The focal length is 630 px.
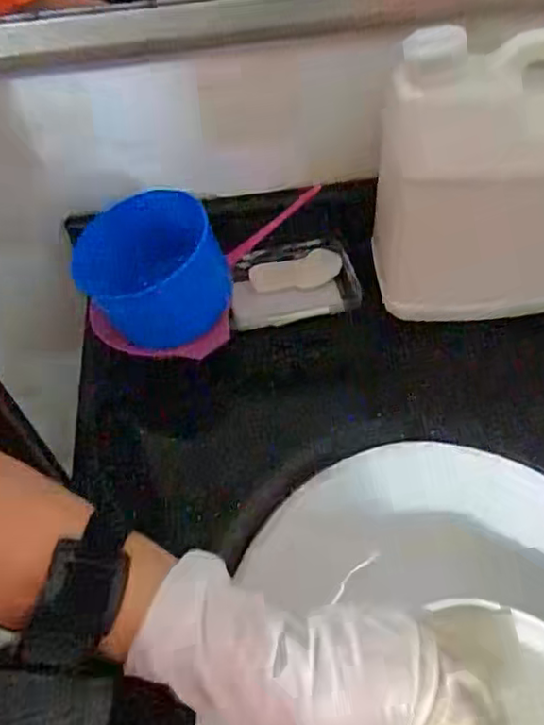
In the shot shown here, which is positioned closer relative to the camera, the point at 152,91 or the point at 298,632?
the point at 298,632

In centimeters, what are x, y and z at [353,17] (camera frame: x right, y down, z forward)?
(5.4, -22.9, 39.1)

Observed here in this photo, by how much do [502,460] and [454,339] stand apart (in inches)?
4.18

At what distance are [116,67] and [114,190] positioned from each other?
0.116 meters

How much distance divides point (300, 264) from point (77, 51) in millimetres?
251

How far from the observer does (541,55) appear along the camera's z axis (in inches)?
14.62

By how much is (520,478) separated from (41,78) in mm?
439

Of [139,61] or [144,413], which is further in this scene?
[144,413]

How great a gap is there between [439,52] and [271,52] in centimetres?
11.7

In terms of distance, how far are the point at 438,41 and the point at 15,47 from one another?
272 millimetres

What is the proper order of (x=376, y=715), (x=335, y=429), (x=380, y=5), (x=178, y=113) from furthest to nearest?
(x=335, y=429) → (x=178, y=113) → (x=380, y=5) → (x=376, y=715)

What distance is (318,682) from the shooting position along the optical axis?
0.311m

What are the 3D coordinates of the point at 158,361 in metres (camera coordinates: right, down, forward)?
(-0.085, -0.003, 0.477)

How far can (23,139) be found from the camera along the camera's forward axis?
1.529ft

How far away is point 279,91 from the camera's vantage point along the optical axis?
437mm

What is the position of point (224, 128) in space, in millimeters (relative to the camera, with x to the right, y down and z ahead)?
(-36, -176, 457)

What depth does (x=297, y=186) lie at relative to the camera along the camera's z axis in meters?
0.516

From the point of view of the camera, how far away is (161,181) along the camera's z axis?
507 millimetres

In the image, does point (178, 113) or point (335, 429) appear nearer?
point (178, 113)

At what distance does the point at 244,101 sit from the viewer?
1.445 ft

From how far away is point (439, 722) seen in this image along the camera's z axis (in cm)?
31.2

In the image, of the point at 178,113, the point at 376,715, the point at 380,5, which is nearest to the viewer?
the point at 376,715

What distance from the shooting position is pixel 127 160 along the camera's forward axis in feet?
1.588
